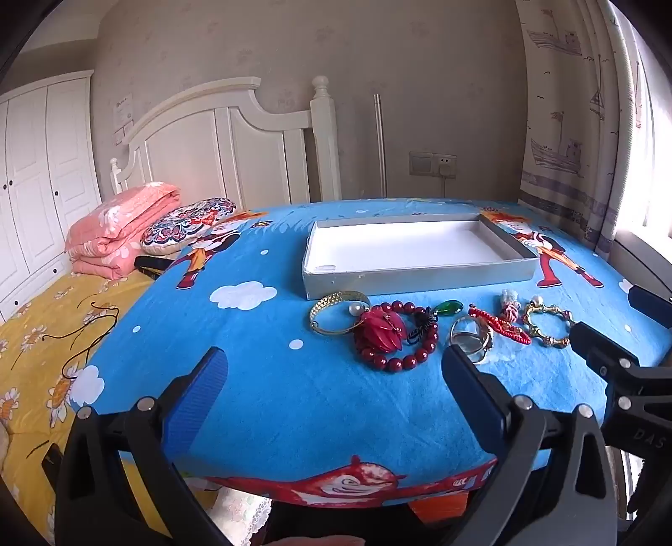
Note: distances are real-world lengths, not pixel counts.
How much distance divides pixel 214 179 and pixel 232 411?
44.85 inches

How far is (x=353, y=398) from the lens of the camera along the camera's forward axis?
17.3 centimetres

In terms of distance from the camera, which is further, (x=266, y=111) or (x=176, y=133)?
(x=176, y=133)

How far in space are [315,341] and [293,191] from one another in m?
0.869

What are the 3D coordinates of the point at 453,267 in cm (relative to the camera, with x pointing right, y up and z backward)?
(12.8, 1.0, -26.0)

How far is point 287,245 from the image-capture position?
423 mm

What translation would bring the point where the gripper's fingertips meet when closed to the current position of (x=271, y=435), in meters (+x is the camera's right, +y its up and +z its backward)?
(-0.043, -0.074, -0.019)

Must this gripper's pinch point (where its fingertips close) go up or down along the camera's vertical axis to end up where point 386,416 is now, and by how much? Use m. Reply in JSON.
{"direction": "down", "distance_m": 0.061}

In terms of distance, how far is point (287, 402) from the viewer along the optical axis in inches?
6.82

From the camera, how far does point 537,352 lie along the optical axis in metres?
0.176

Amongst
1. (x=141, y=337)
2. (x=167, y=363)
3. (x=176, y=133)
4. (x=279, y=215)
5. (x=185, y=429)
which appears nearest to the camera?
(x=185, y=429)

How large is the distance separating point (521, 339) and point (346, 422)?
157 mm

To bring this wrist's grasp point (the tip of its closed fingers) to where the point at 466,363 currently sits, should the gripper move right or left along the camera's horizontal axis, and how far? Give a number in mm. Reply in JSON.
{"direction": "right", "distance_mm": 51}

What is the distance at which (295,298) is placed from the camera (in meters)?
0.289

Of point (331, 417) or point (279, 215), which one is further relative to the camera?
point (279, 215)

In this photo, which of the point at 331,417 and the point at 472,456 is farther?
the point at 331,417

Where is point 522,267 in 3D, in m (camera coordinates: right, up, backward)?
(0.232, 0.011, -0.260)

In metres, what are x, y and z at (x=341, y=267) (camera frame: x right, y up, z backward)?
(0.008, 0.012, -0.335)

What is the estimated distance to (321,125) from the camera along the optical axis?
81.1 cm

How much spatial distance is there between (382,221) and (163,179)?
1.305 meters

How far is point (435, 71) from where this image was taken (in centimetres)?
66.1

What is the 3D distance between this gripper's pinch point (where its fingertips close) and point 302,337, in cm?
11.0

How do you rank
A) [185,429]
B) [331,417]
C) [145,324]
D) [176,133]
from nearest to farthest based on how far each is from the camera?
[185,429]
[331,417]
[145,324]
[176,133]

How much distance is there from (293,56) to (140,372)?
1.112 metres

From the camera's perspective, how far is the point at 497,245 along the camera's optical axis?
34.8cm

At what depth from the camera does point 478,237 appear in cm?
38.3

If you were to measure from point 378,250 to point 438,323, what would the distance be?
0.162 m
